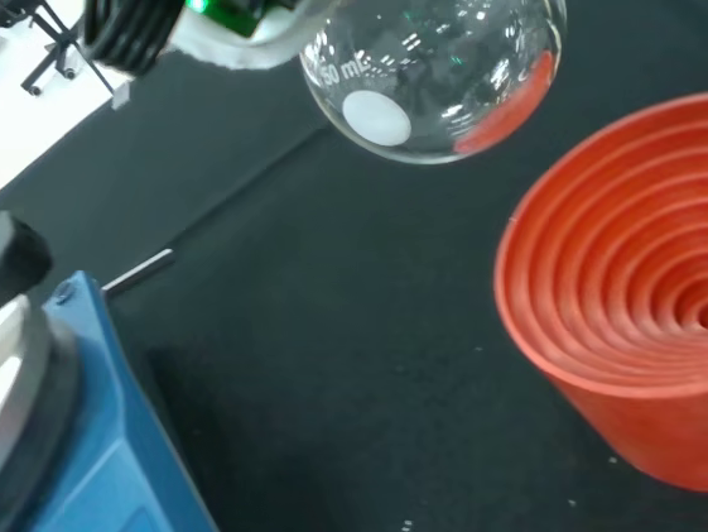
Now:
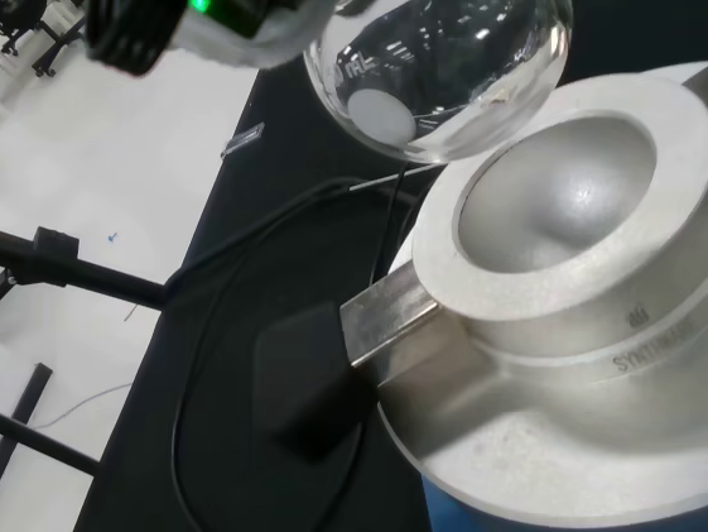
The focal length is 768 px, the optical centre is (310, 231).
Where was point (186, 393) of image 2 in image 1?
out of view
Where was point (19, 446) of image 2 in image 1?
out of view
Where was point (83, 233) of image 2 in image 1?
out of view
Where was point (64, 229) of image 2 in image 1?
out of view
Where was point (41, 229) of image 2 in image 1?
out of view
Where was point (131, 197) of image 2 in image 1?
out of view
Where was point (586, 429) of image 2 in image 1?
out of view
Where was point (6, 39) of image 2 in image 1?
out of view
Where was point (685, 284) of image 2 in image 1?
out of view
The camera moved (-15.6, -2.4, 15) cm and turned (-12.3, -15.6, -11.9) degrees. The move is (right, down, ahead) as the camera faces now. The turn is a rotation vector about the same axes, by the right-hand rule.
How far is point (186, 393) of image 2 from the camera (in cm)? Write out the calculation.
In image 1: out of view, so can't triangulate
Estimated depth ≈ 45.7 cm
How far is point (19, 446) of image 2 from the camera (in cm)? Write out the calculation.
In image 1: out of view, so can't triangulate
Estimated depth ≈ 210.8 cm
